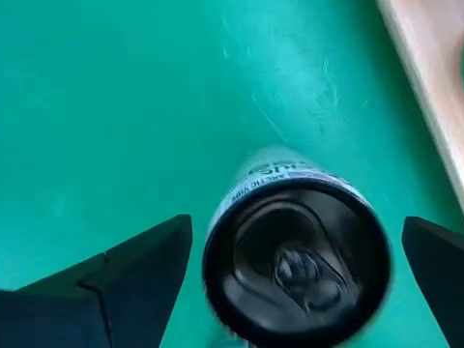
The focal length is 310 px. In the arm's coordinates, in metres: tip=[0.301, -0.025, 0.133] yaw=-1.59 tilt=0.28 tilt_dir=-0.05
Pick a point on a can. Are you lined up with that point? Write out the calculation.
Can: pixel (298, 265)
Going straight down, the gripper lands at: (300, 229)
Gap right in the image ≈ -0.002 m
Gap up in the image ≈ -0.007 m
Image right, in the arm's axes = (cos(yaw), sin(yaw)) = (cos(-1.59), sin(-1.59)) = (-0.019, -1.000)
Image up, in the arm's axes = (-sin(yaw), cos(yaw)) = (1.000, -0.019)
Move = gap right × image right + gap up × image up = -0.002 × (-0.019, -1.000) + (-0.007) × (1.000, -0.019) = (-0.007, 0.002) m
Goal = tip + move = (0.301, -0.025) + (-0.007, 0.002) = (0.294, -0.023) m
Length of the move = √((-0.007)² + 0.002²) = 0.007 m
Lined up (within 0.02 m)? 0.007 < 0.02, so yes
